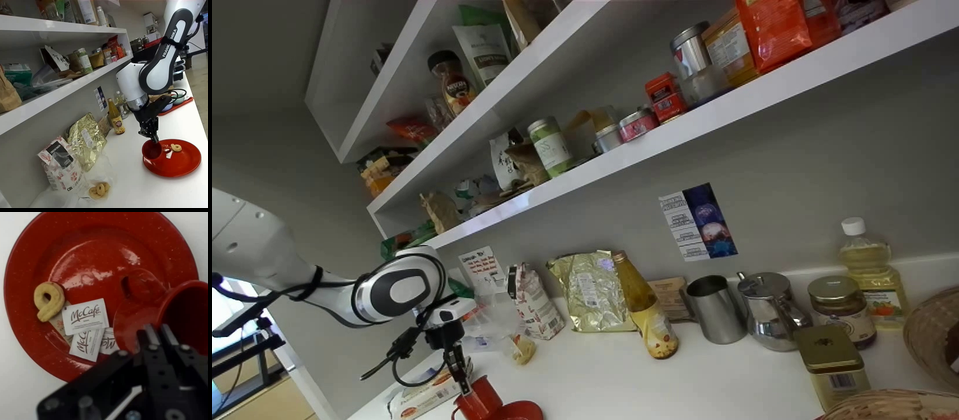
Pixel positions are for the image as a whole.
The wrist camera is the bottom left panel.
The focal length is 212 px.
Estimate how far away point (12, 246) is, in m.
0.299
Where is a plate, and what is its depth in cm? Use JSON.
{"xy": [93, 249], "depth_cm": 28.6}
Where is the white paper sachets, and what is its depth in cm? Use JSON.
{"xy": [86, 316], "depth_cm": 30.0}
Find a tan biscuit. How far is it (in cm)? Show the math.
Pixel: (56, 300)
Endpoints: (45, 282), (53, 317)
Apparent size = √((53 − 45)² + (317 − 282)²) = 36 px
Physical size ≈ 4.9 cm
Distance = focal length × physical size / apparent size = 212 × 4.9 / 36 = 28.9 cm
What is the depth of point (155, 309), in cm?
18.2
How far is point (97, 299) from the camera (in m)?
0.299
